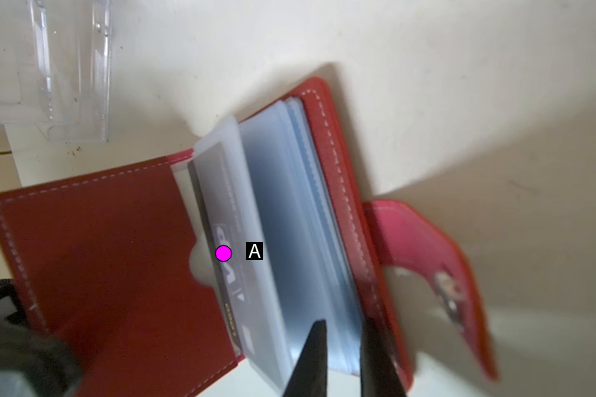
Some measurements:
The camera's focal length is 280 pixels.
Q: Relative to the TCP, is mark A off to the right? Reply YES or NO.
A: NO
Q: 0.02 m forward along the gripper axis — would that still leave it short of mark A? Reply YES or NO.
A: YES
